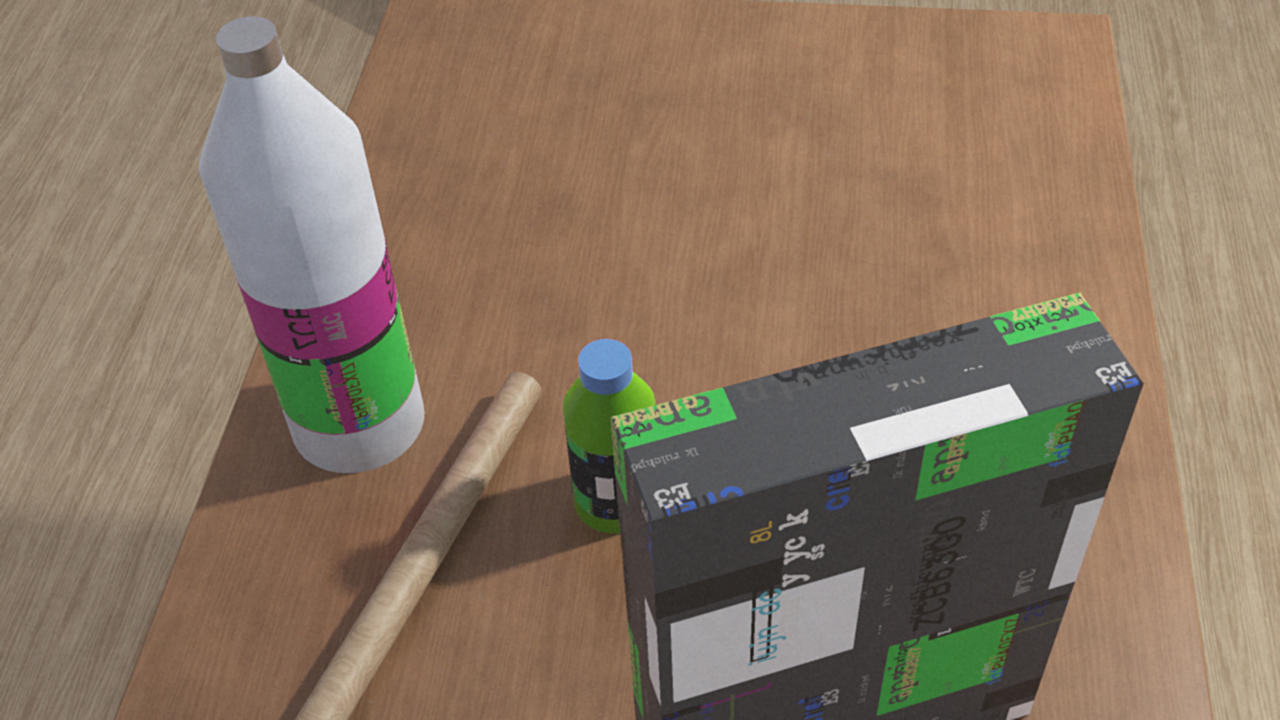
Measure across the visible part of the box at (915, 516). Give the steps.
Physical size ≈ 21.8 cm
Opposite edges: (621, 541), (1102, 501)
Apparent size = sqrt((1102 - 621)^2 + (541 - 501)^2) = 483 px
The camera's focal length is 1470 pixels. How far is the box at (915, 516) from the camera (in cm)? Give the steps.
Distance = focal length * physical size / apparent size = 1470 * 21.8 / 483 = 66.3 cm
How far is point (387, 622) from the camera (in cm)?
84.7
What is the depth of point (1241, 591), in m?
1.952
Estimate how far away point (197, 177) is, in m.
2.569
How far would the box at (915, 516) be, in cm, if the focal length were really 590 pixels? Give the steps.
Distance = focal length * physical size / apparent size = 590 * 21.8 / 483 = 26.6 cm
